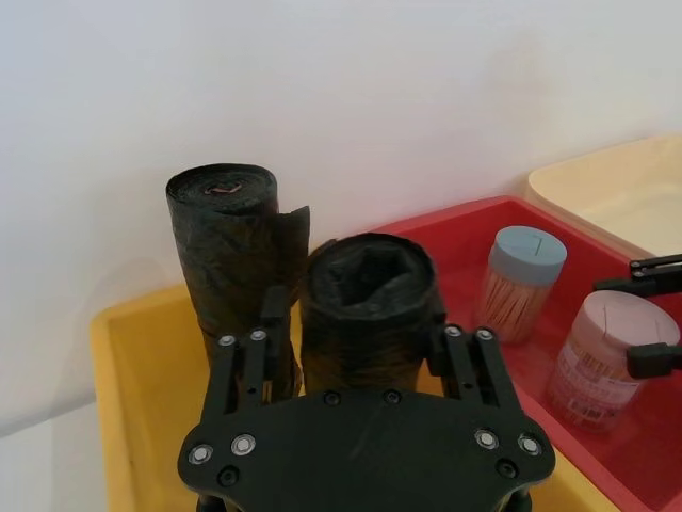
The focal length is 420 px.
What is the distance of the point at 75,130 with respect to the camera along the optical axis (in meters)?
0.201

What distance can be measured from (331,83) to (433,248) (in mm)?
179

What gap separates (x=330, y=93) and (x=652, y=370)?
0.239 m

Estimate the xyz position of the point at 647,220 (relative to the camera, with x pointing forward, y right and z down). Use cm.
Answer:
(54.0, 40.0, -4.9)

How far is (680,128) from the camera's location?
599 mm

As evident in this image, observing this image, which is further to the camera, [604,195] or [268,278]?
[604,195]

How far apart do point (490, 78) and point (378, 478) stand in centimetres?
33.5

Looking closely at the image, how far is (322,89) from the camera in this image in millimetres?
259

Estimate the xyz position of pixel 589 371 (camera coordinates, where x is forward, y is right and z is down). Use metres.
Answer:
(0.253, 0.152, 0.069)

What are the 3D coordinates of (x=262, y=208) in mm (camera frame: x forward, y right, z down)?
(181, -33, -21)

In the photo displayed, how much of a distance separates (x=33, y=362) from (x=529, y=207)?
1.322 ft

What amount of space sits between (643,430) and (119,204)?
1.188 feet

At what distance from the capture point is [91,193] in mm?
220

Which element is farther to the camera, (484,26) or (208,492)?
(484,26)

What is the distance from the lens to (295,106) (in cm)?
25.4

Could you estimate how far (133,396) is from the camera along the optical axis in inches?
9.44

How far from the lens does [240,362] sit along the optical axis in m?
0.149

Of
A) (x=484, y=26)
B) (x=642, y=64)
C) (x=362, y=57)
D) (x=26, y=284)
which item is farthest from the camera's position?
(x=642, y=64)

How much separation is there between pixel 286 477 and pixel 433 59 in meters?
0.290

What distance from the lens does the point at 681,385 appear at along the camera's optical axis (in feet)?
0.997

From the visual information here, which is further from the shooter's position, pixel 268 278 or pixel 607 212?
pixel 607 212

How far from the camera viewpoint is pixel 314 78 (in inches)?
9.96

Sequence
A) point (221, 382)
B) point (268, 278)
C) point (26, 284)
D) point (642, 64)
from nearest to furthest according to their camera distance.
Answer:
point (221, 382)
point (268, 278)
point (26, 284)
point (642, 64)
